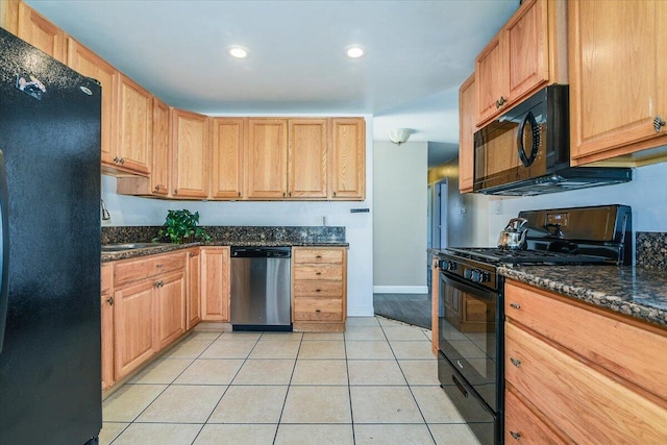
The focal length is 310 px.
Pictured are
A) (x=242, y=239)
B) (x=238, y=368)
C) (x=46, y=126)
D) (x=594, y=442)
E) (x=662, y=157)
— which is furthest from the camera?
(x=242, y=239)

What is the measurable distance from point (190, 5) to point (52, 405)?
6.76 feet

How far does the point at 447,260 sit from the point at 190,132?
2.77 metres

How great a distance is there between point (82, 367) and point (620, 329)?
1.75 meters

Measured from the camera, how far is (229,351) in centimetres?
264

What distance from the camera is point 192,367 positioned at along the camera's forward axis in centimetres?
235

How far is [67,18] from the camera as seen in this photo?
195 cm

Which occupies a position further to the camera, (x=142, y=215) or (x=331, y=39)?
(x=142, y=215)

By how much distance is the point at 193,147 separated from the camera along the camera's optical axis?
10.6ft

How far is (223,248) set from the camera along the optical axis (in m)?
3.11

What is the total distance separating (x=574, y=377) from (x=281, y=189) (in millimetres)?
2865

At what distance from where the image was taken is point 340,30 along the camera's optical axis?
2084mm

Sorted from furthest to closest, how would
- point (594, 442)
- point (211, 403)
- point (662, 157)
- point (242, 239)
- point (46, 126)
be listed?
point (242, 239) > point (211, 403) > point (662, 157) > point (46, 126) > point (594, 442)

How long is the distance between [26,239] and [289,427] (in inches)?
56.3

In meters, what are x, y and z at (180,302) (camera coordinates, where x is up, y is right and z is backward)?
(-0.70, -1.34, -2.75)

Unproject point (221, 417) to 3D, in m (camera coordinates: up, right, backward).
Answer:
(-1.08, -0.62, -1.74)

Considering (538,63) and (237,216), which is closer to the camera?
(538,63)

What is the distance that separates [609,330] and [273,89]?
2.94m

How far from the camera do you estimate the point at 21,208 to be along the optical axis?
952mm

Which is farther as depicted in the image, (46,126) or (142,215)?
(142,215)

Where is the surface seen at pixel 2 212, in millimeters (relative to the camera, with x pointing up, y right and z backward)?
(26, -833, -788)

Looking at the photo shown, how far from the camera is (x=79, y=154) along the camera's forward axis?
1.18 metres

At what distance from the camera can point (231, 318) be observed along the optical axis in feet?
10.2
